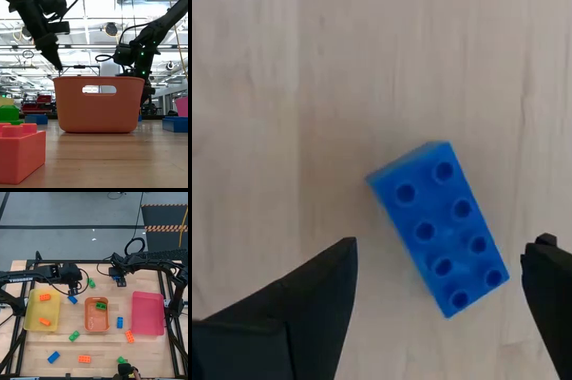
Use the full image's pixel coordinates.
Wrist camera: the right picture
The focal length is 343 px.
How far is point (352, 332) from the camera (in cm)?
14.3
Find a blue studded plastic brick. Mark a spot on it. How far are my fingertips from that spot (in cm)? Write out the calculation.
Where the fingertips would meet: pixel (436, 249), depth: about 10.9 cm
Blue studded plastic brick: pixel (440, 226), depth: about 12.1 cm
Ahead = object depth - fingertip depth = 12.1 - 10.9 = 1.2 cm
Right of the fingertips: about 0.3 cm
Down from the fingertips: about -0.6 cm
Straight-line distance = sqrt(ahead^2 + right^2 + down^2) = sqrt(1.2^2 + 0.3^2 + (-0.6)^2) = 1.4 cm
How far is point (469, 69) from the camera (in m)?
0.138
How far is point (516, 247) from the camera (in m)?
0.157
